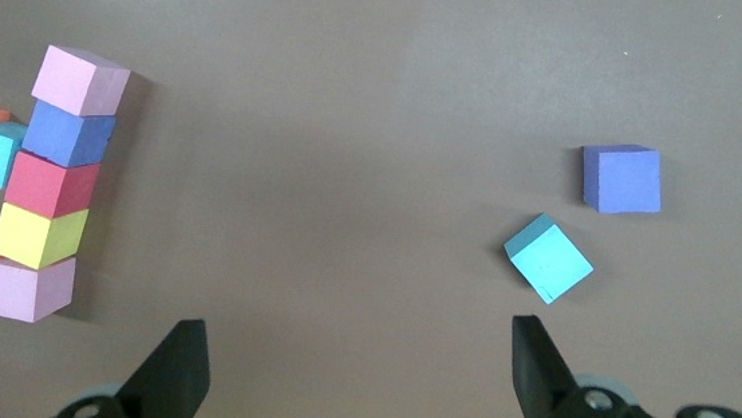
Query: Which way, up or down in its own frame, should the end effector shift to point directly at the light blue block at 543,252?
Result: down
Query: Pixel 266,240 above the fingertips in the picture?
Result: yes
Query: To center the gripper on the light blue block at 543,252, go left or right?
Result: right
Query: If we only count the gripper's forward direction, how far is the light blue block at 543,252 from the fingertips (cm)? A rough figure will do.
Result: 35
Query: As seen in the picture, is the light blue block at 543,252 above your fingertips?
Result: yes
